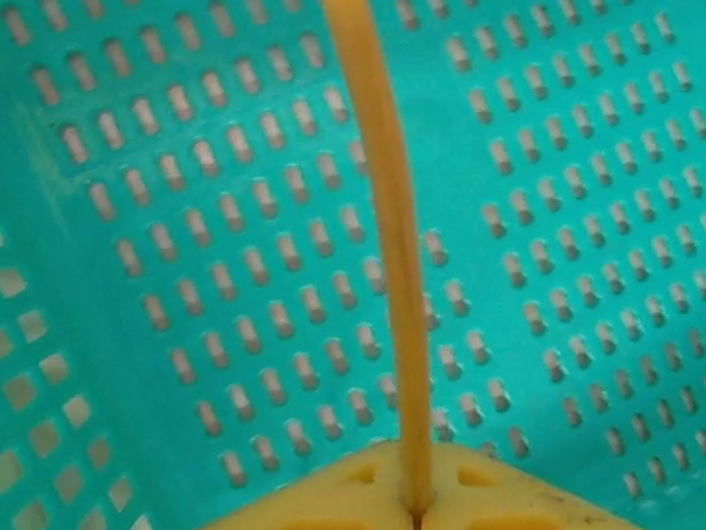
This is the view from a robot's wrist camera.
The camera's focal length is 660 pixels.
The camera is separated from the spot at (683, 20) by 0.179 meters.
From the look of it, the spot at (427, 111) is 0.173 meters from the camera.
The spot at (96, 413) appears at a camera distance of 0.167 meters.
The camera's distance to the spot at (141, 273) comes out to 0.167 meters.
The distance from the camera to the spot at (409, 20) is 0.172 meters.
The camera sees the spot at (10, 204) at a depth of 0.160 meters.
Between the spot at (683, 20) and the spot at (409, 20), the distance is 0.081 meters.
